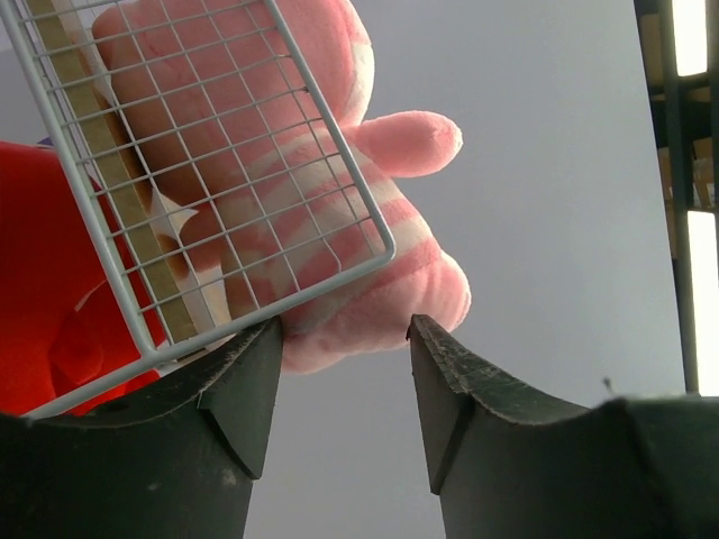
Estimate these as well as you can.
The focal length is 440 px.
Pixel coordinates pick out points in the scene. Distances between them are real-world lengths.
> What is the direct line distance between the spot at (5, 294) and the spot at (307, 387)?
~48.8 cm
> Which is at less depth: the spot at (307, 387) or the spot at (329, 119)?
The spot at (329, 119)
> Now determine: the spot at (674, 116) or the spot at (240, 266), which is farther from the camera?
The spot at (674, 116)
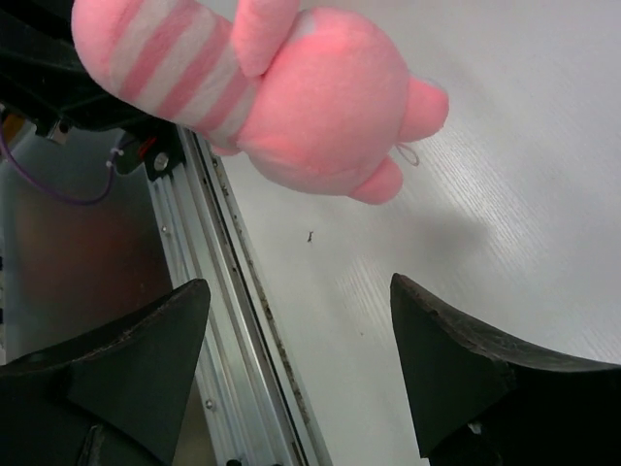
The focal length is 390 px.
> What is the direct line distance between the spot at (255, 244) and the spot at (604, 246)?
~32.4 cm
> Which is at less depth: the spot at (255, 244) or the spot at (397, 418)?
The spot at (397, 418)
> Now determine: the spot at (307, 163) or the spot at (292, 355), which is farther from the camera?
The spot at (292, 355)
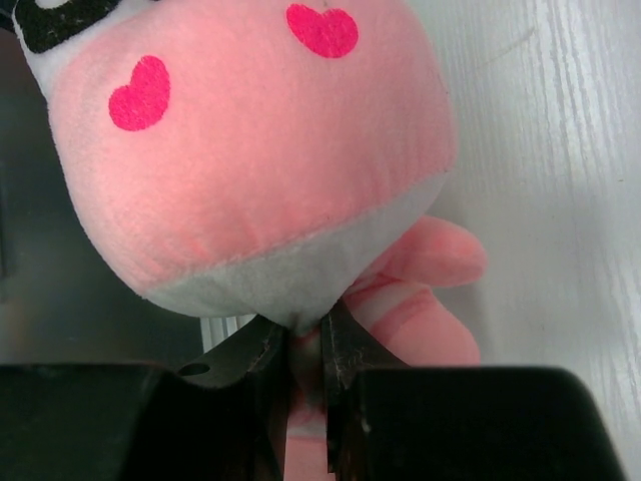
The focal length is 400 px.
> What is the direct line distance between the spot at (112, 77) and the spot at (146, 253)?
~3.7 cm
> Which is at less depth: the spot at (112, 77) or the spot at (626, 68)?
The spot at (112, 77)
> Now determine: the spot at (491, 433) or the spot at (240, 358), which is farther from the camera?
The spot at (240, 358)
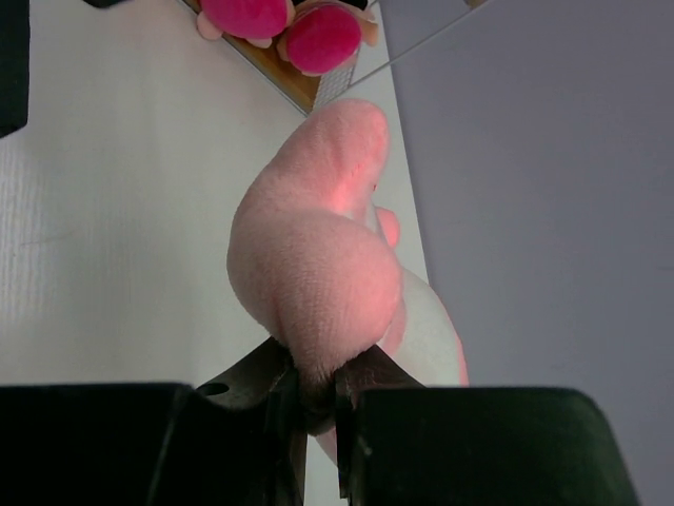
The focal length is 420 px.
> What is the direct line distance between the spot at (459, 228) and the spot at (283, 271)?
~63.7 cm
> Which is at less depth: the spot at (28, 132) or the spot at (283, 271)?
The spot at (283, 271)
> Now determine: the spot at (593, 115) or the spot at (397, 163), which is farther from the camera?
The spot at (397, 163)
